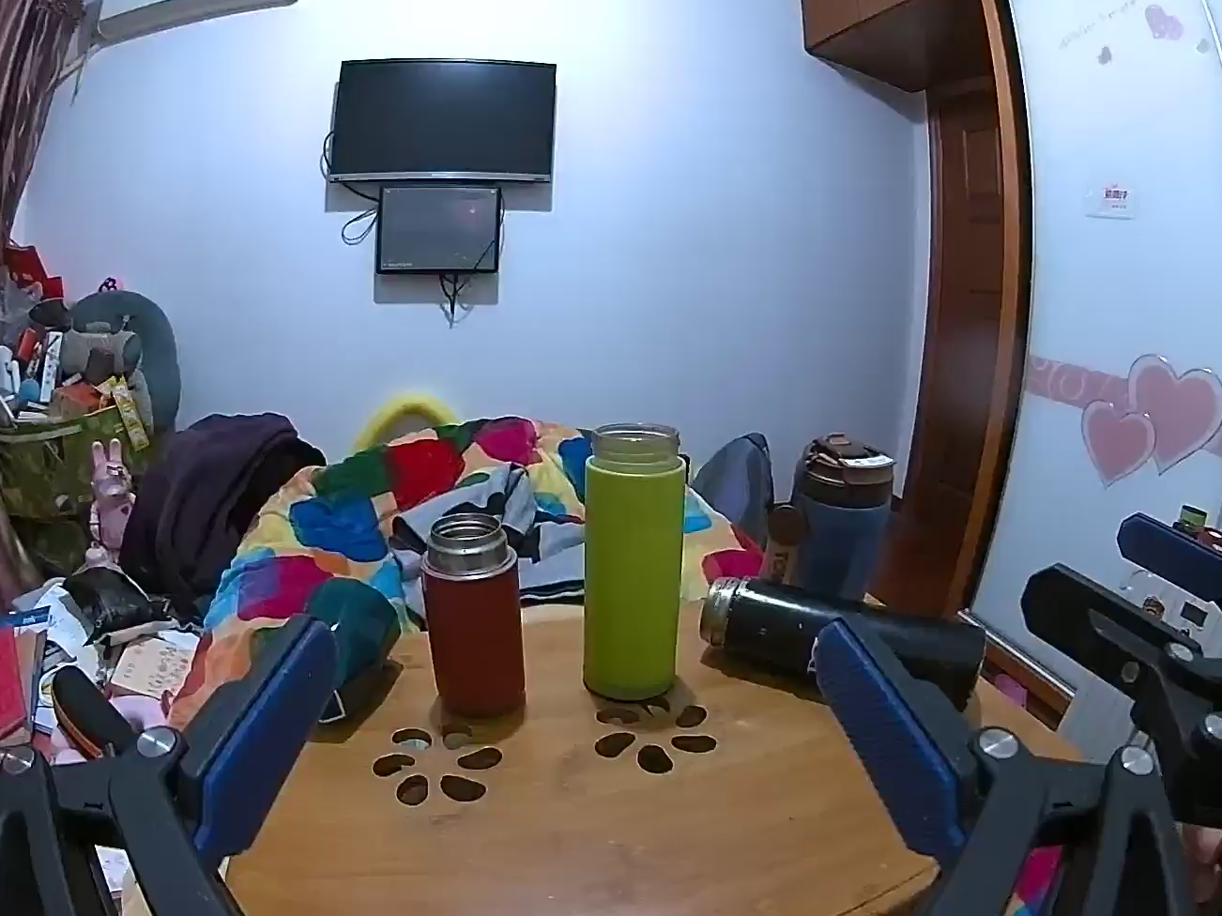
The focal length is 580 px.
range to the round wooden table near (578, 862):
0.234 m
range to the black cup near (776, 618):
0.374 m
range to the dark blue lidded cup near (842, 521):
0.400 m
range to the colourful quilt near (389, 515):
0.899 m
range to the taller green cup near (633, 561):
0.343 m
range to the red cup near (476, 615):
0.325 m
